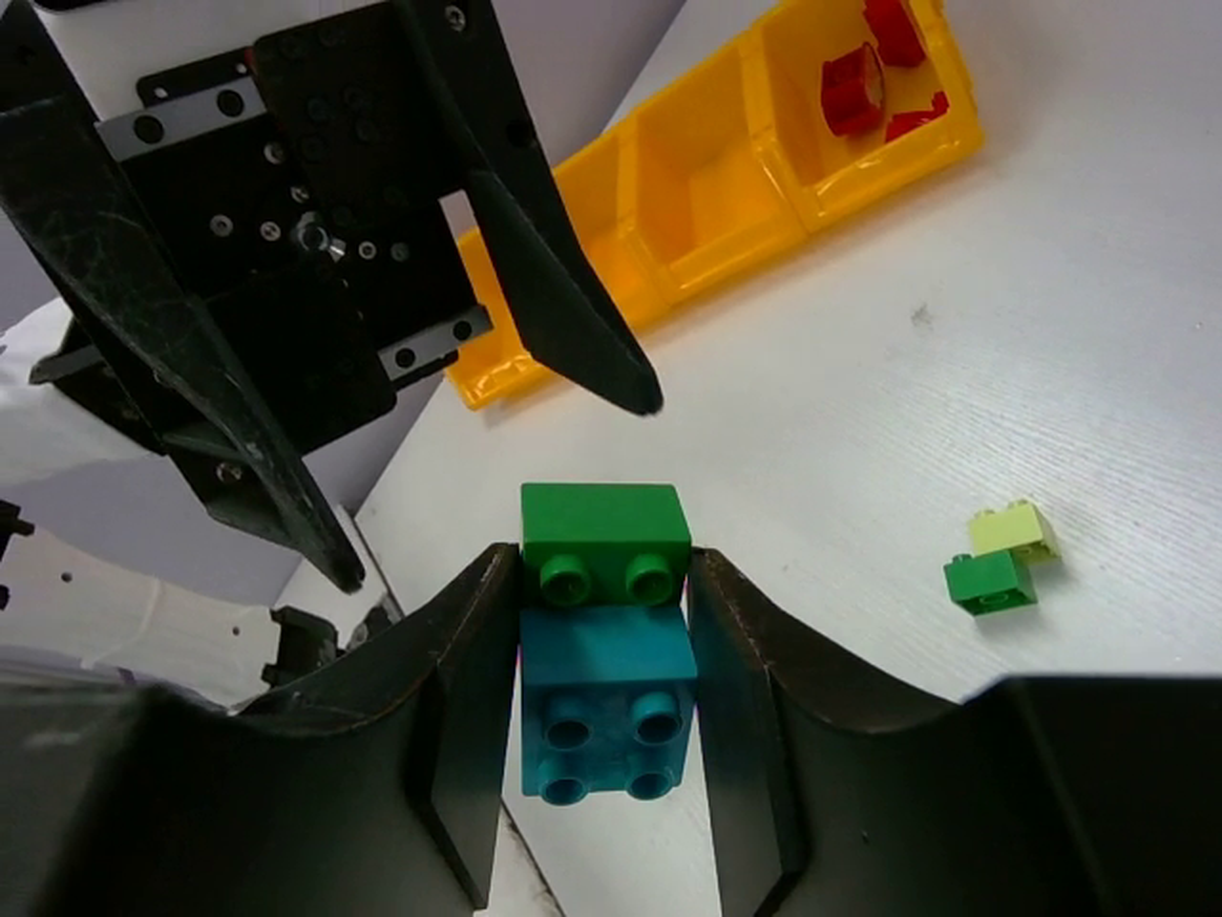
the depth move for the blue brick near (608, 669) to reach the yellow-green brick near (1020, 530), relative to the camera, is farther
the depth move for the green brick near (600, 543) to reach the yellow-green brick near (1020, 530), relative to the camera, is farther
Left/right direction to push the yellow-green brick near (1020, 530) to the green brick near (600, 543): left.
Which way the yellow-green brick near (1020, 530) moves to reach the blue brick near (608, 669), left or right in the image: left.
